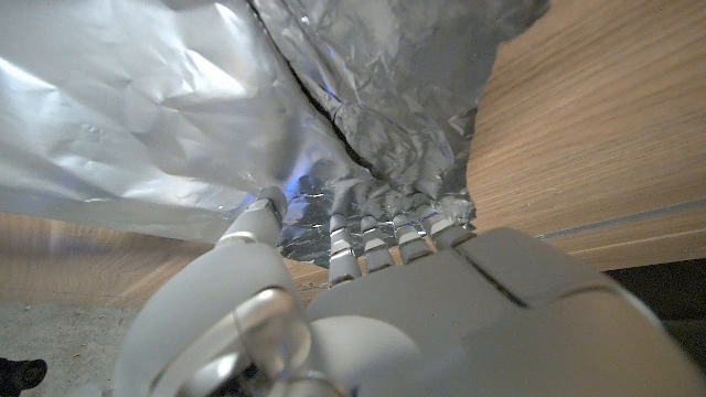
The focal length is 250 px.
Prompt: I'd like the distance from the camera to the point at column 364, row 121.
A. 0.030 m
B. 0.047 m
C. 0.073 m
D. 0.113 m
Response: D.

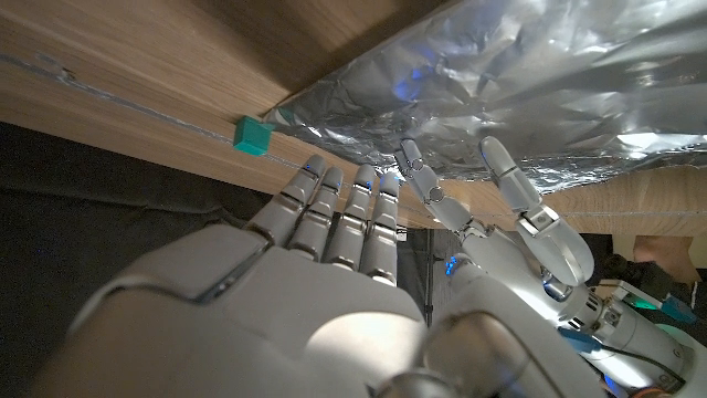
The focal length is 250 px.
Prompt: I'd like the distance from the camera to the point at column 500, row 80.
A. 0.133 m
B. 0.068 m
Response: A.

